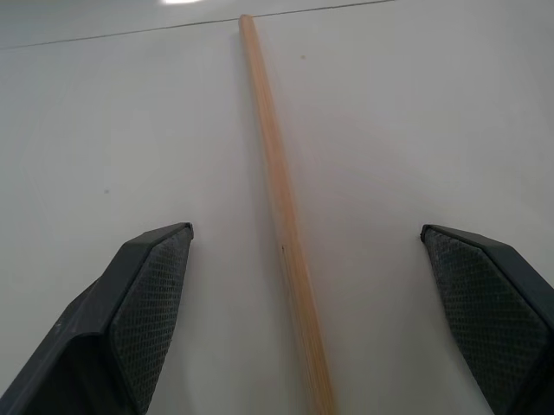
1. What depth does the camera see pixel (167, 239) at? Tell me briefly.
Close to 8.3cm.
2. What's the distance to the chopstick at (281, 225) from the camera position? Tell me briefly.
Its depth is about 10.4cm.
3. Find the depth of pixel (369, 179). Tell me briefly.
I'd estimate 11.2cm.
4. How far away from the viewer does pixel (488, 280) sit? Tell me briefly.
That's 7.0cm.
5. I'd like the distance from the camera to pixel (383, 347). Tell me briefly.
8.5cm from the camera.
6. what is distance of pixel (523, 262) to the camera
Tell me briefly.
Roughly 6.9cm.
7. How much distance separates the camera from pixel (270, 35)? Tell me briefly.
Somewhere near 15.6cm.
8. How far from the camera would you say pixel (409, 244) is? Tell me briefly.
Maybe 10.1cm.
